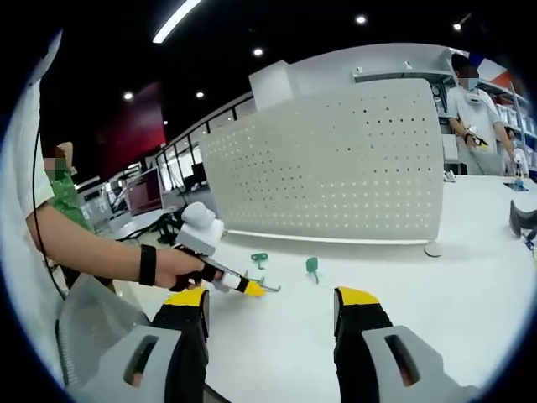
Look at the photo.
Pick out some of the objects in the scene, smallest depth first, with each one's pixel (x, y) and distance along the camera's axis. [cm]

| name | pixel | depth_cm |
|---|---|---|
| black wristband | [148, 258] | 19.7 |
| white pegboard | [364, 160] | 33.1 |
| green plastic hook | [311, 264] | 33.9 |
| green plastic hook | [258, 258] | 44.2 |

